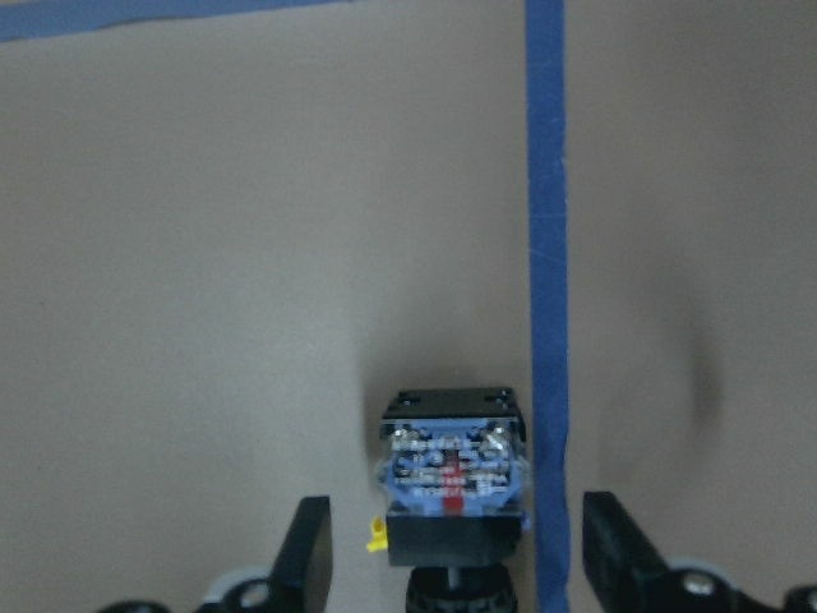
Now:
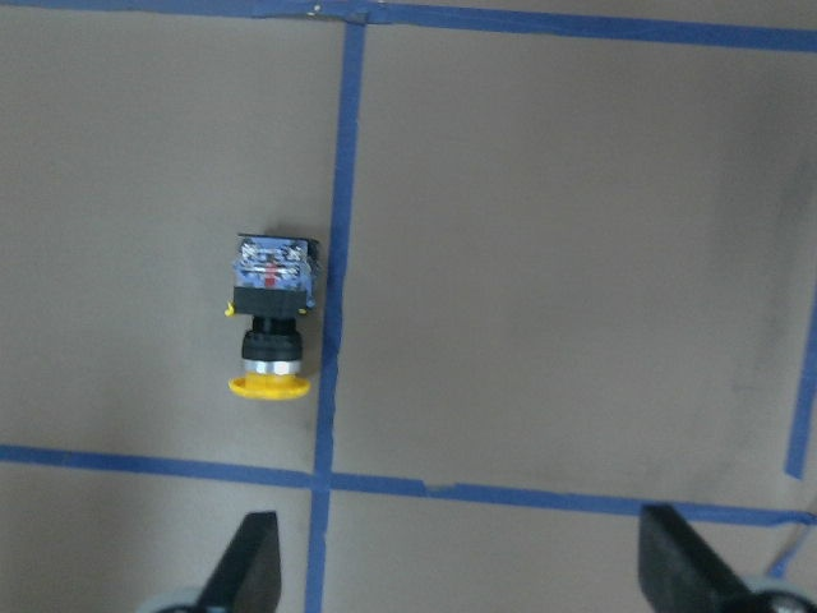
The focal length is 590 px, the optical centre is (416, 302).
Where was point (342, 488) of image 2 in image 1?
out of view
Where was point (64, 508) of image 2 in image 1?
out of view
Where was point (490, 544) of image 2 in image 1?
out of view
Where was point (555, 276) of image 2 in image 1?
out of view
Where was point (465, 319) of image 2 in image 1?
out of view
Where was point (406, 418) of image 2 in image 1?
out of view
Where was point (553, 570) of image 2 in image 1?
out of view
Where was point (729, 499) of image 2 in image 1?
out of view
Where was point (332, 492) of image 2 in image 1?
out of view
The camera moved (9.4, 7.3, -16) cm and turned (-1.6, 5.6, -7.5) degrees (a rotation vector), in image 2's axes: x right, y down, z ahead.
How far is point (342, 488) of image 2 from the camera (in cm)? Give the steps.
Match in image 1: out of view, so can't triangulate
Depth by eye ≈ 34.8 cm
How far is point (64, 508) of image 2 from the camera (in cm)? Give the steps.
Match in image 1: out of view, so can't triangulate
Depth by eye ≈ 35.5 cm
